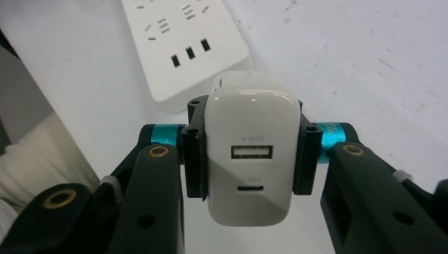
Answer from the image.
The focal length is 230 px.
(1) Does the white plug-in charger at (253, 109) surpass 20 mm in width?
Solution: yes
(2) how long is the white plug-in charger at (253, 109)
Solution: 64 mm
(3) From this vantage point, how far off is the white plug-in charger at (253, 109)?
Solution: 80 mm
